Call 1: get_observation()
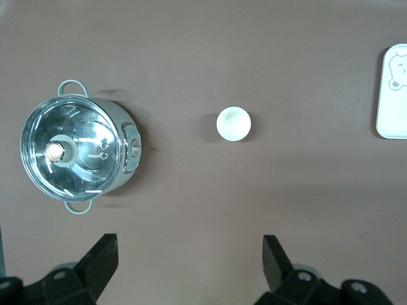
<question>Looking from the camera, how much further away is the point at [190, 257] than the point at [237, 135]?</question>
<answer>My estimate is 118 millimetres.</answer>
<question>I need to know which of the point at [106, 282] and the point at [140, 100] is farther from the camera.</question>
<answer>That's the point at [140, 100].</answer>
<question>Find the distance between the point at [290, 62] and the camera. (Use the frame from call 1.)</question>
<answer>Close to 610 millimetres.</answer>
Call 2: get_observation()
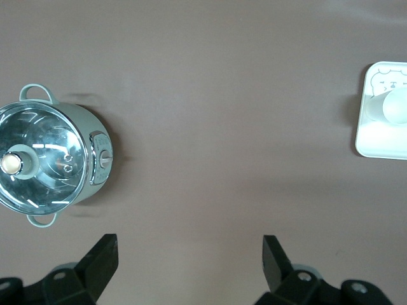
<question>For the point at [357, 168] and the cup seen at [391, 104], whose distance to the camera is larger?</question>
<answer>It would be the point at [357, 168].</answer>
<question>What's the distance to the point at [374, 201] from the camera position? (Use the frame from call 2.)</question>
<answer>It's 609 millimetres away.</answer>
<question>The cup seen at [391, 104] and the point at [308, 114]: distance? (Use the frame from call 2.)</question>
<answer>Roughly 161 millimetres in a straight line.</answer>
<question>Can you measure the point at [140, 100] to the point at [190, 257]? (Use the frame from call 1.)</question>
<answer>Approximately 457 millimetres.</answer>
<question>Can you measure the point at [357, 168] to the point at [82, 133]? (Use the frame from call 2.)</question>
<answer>Roughly 641 millimetres.</answer>
